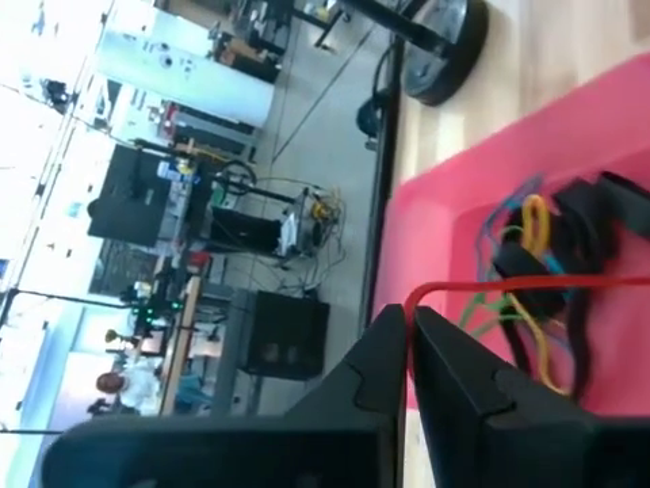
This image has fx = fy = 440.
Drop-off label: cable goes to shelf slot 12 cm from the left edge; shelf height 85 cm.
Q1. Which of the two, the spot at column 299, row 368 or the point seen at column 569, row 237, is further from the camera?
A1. the spot at column 299, row 368

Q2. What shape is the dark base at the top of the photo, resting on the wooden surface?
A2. Round, like a disc

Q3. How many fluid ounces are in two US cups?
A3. There are 16 US fluid ounces in two US cups.

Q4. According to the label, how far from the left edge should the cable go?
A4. The cable should go 12 cm from the left edge.

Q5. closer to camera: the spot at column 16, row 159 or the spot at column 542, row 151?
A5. the spot at column 542, row 151

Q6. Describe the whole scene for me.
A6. A dark gripper is holding a red cable above a wooden surface, with a pinkish-red container of tangled cables on it. Behind it is a cluttered workshop or lab with equipment, wires on the floor and a person in the distance. The background appears tilted on its side.

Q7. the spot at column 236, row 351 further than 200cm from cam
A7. yes

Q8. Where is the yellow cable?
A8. In the pinkish-red container

